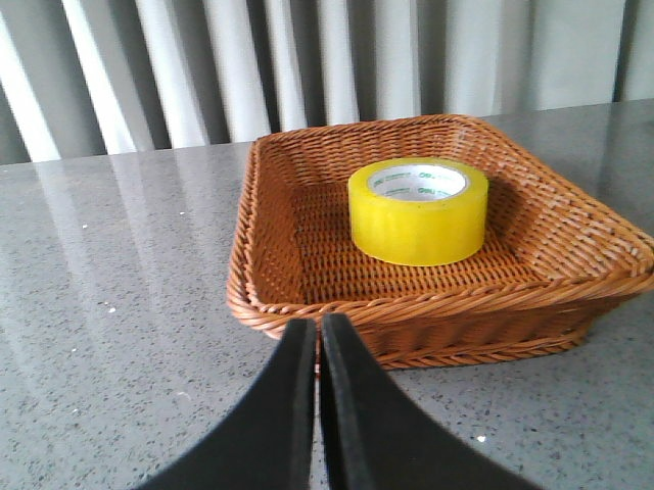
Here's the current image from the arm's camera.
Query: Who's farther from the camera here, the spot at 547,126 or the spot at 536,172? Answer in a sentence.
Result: Comparing the spot at 547,126 with the spot at 536,172, the object at greater depth is the spot at 547,126.
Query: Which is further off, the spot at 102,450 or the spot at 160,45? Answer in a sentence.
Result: Of the spot at 102,450 and the spot at 160,45, the one farther from the camera is the spot at 160,45.
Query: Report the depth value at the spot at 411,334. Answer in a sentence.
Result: The spot at 411,334 appears at a camera distance of 27.1 cm.
